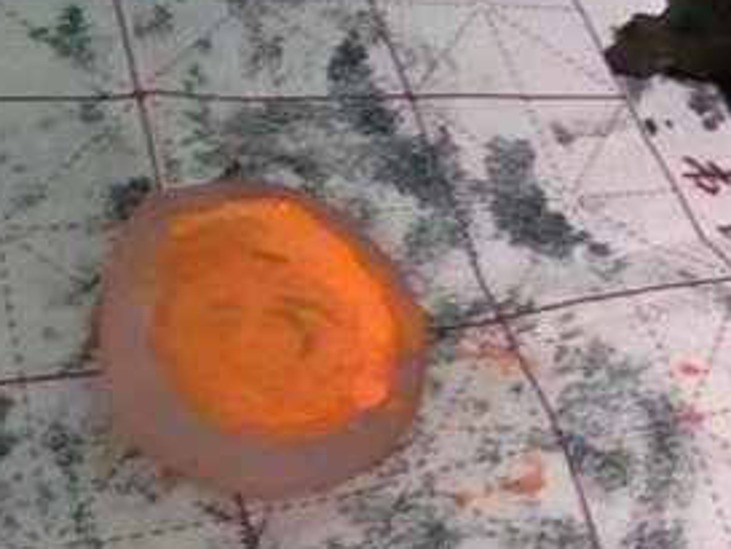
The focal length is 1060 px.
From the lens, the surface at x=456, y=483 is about 30.4 cm away.
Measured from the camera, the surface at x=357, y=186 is 36.6 cm away.
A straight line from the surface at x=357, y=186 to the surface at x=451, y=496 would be 11.7 cm long.
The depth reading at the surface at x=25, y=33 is 36.4 cm.
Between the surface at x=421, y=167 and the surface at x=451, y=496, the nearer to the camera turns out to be the surface at x=451, y=496.
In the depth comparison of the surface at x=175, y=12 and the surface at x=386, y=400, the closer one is the surface at x=386, y=400.
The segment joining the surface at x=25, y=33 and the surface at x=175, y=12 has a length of 5.2 cm.
